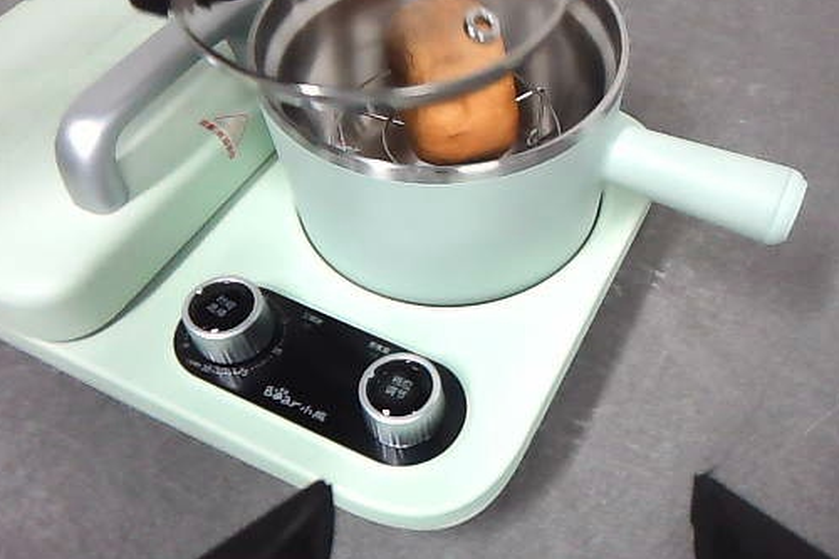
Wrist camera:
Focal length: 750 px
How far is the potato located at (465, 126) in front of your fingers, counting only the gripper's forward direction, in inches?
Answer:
8.6 inches
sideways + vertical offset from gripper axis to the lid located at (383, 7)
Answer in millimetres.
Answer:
60 millimetres left / 80 millimetres up
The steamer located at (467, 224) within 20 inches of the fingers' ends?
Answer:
Yep
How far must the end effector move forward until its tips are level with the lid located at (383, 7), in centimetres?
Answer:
27.6 centimetres
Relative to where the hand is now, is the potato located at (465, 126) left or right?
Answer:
Left
